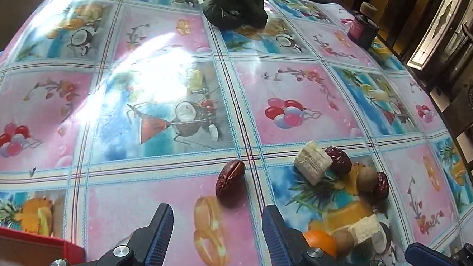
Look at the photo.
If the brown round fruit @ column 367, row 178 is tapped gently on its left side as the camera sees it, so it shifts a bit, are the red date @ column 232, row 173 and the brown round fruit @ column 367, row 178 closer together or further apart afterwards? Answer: Further apart
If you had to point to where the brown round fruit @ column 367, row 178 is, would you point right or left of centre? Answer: Right
